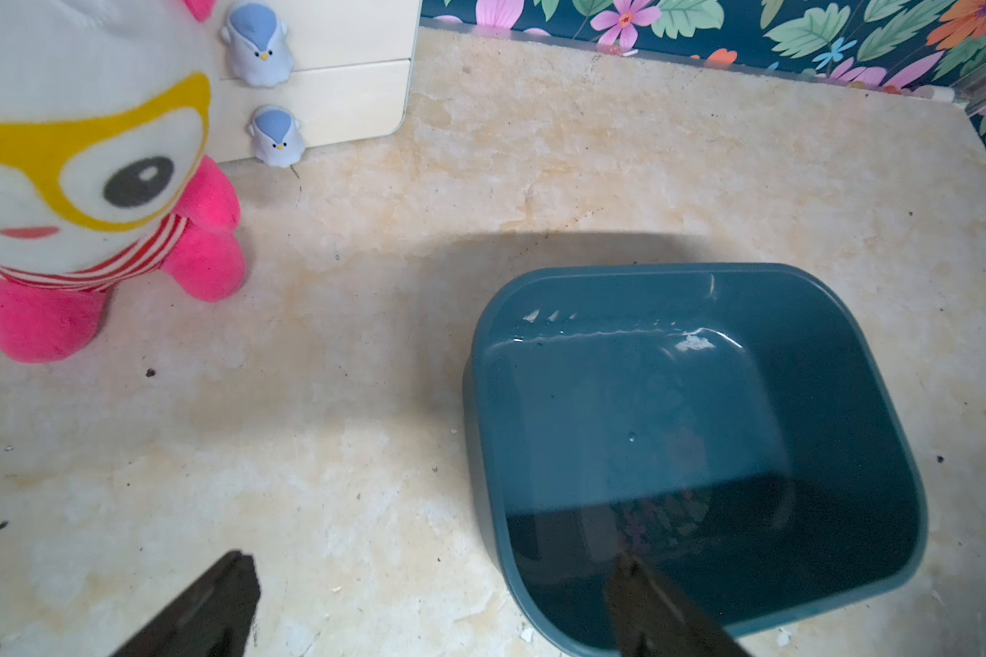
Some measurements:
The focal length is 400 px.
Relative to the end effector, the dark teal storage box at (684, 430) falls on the right.
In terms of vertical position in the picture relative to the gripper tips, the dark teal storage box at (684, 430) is further up.
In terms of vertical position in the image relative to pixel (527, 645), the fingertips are further up.
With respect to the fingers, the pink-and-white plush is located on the left.
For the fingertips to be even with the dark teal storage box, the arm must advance 6 inches.
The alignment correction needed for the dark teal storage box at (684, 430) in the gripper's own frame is 6 inches right and 3 inches down.
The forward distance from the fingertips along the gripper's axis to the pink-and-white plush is 2 inches.
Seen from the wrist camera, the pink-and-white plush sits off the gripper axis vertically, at 3 inches up.
